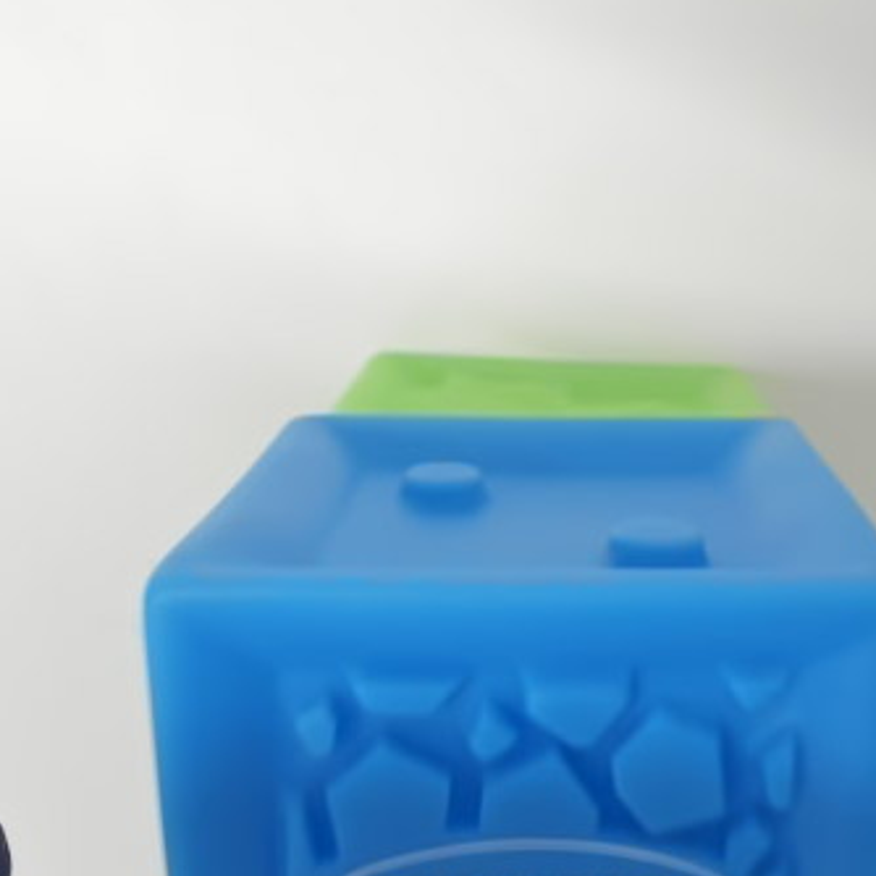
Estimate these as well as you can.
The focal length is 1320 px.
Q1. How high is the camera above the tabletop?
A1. 7.4 inches

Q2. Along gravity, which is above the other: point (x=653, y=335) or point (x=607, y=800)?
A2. point (x=607, y=800)

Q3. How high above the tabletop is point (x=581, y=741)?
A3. 4.0 inches

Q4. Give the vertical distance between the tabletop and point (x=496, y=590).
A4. 4.0 inches

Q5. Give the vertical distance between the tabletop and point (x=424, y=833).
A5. 4.0 inches

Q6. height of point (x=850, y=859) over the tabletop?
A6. 4.0 inches

